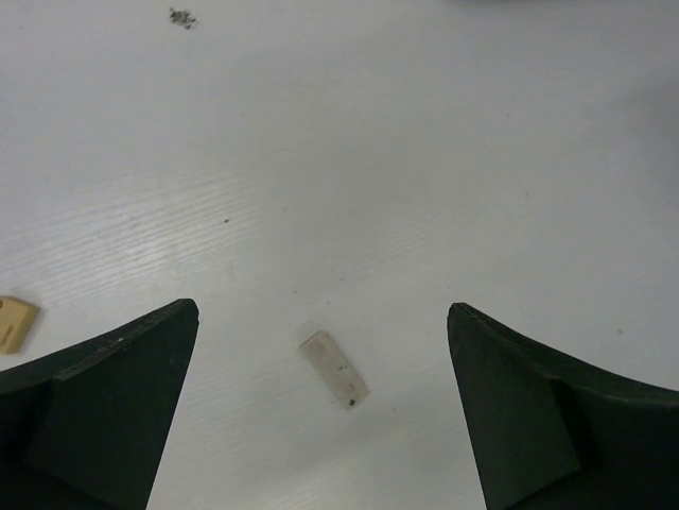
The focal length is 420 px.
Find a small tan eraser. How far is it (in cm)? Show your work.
Pixel: (17, 313)
Edges: (19, 300), (19, 349)
Apparent size = 349 − 300 = 49 px
Physical size ≈ 3.2 cm
Distance from the camera = focal length × physical size / apparent size = 420 × 3.2 / 49 = 27.4 cm
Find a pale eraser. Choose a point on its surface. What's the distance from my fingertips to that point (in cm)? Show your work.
Where the fingertips would meet: at (320, 309), depth ≈ 14.9 cm
Pale eraser: at (321, 351), depth ≈ 28.3 cm
Ahead = object depth − fingertip depth = 28.3 − 14.9 = 13.4 cm
Right of the fingertips ≈ -0.4 cm
Down from the fingertips ≈ 4.4 cm
Distance = √(ahead² + right² + down²) = √(13.4² + (-0.4)² + 4.4²) = 14.1 cm
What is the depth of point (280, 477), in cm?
27.7
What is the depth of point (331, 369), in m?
0.28
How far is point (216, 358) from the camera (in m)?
0.28
